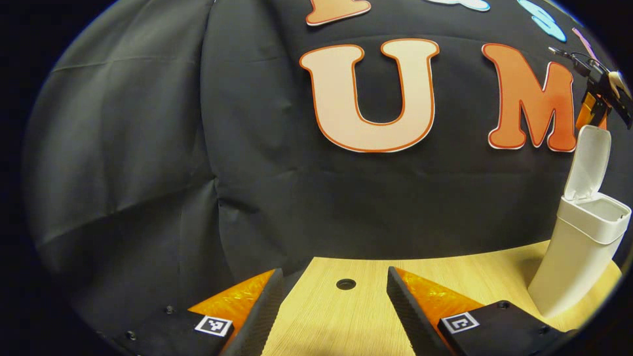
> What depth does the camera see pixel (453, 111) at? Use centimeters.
36.9 cm
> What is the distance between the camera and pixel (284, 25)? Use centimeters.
40.9 cm
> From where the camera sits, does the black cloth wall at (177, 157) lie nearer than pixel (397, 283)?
nope
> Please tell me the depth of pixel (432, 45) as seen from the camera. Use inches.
12.7 in
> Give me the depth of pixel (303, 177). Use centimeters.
55.0 cm
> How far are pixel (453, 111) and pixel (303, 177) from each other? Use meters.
0.416 m
